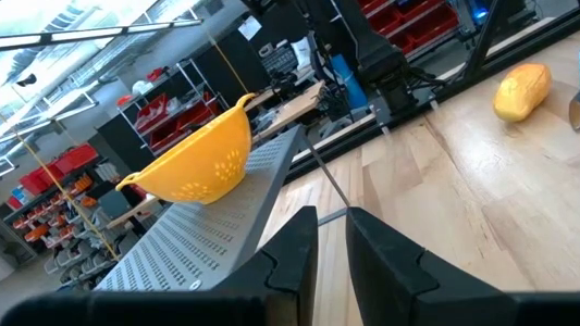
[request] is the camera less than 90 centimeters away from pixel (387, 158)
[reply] Yes
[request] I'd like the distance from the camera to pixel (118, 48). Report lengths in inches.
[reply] Around 190.0 inches.
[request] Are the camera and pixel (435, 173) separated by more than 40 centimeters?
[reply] Yes
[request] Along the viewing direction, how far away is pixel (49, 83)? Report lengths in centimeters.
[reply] Estimated at 457.7 centimeters.
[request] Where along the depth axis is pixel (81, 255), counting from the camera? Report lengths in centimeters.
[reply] Around 301.3 centimeters.
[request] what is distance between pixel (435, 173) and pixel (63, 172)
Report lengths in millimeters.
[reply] ~3013 millimeters
